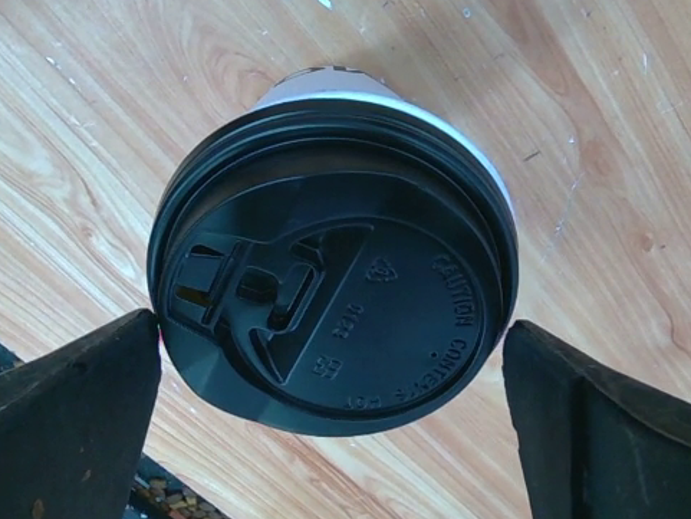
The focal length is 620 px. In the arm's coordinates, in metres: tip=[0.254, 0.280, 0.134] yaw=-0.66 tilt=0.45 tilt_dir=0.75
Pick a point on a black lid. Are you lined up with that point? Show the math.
Black lid: at (332, 243)
Where the gripper would land: (329, 325)
Error right in the picture ≈ 0.000 m
Error up in the picture ≈ 0.026 m
Picture right, in the arm's axes = (cos(yaw), sin(yaw)) = (cos(-0.66), sin(-0.66)) = (0.790, -0.613)
Picture up, in the arm's axes = (-sin(yaw), cos(yaw)) = (0.613, 0.790)
Move = error right × picture right + error up × picture up = 0.000 × (0.790, -0.613) + 0.026 × (0.613, 0.790) = (0.016, 0.021) m
Target = tip + move = (0.254, 0.280) + (0.016, 0.021) = (0.270, 0.301) m
Length of the move = √(0.016² + 0.021²) = 0.026 m
Lined up (within 0.02 m)? 0.026 ≥ 0.02, so no
